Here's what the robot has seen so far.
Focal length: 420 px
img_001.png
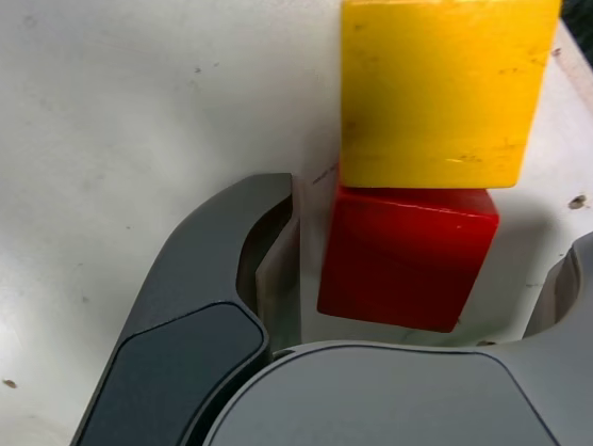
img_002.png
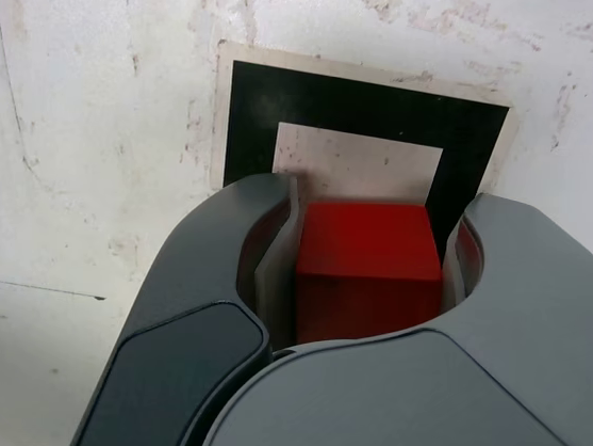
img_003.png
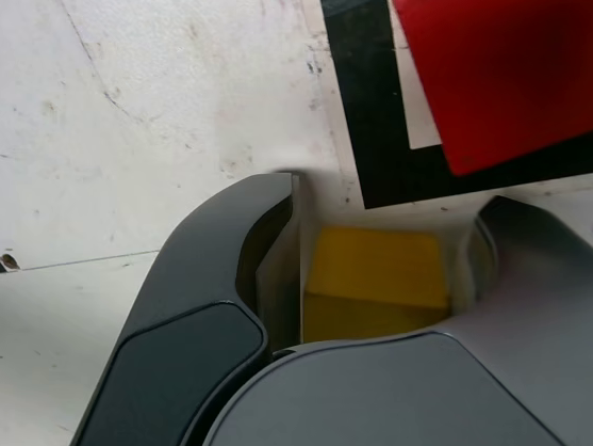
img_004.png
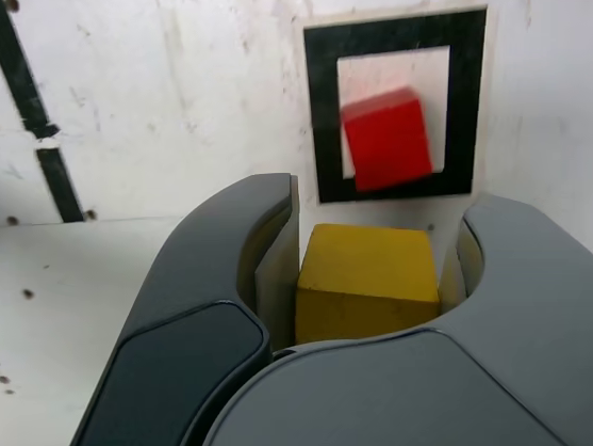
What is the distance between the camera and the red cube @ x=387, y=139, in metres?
The red cube @ x=387, y=139 sits about 0.217 m away.
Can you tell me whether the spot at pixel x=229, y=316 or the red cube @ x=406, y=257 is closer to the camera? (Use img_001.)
The spot at pixel x=229, y=316 is closer to the camera.
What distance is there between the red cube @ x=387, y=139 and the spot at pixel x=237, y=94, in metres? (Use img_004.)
I get 0.096 m.
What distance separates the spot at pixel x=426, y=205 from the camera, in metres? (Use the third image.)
0.139 m from the camera.
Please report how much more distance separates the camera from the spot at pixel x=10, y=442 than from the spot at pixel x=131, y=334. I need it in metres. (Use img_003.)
0.195 m behind.
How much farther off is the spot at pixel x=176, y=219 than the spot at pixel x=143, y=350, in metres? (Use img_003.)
0.090 m behind.
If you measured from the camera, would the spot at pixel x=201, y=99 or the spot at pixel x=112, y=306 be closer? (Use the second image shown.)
The spot at pixel x=201, y=99, it seems.
